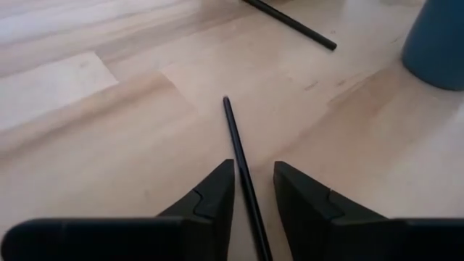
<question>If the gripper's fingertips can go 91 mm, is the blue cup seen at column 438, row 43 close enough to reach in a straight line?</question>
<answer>no</answer>
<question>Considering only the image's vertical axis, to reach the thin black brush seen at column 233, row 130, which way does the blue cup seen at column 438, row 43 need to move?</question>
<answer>down</answer>
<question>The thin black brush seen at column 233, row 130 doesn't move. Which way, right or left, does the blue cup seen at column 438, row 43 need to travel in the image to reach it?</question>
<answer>left</answer>
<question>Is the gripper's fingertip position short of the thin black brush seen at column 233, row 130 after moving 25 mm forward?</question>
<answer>no</answer>
